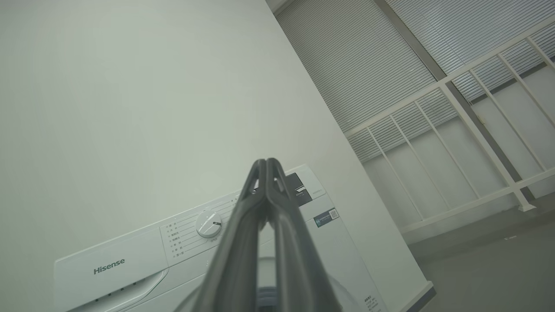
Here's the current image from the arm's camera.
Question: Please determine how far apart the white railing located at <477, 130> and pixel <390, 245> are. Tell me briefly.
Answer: A string stretched from the white railing located at <477, 130> to pixel <390, 245> would measure 3.6 feet.

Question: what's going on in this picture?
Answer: a tilted view past a grey gripper shows a white hisense washing machine against a pale wall, with a railing and window blinds off to the right.

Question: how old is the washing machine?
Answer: the photo doesn't show how old it is, so i can't tell.

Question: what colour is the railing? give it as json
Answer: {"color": "white"}

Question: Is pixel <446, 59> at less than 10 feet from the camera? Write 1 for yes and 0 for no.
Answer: 1

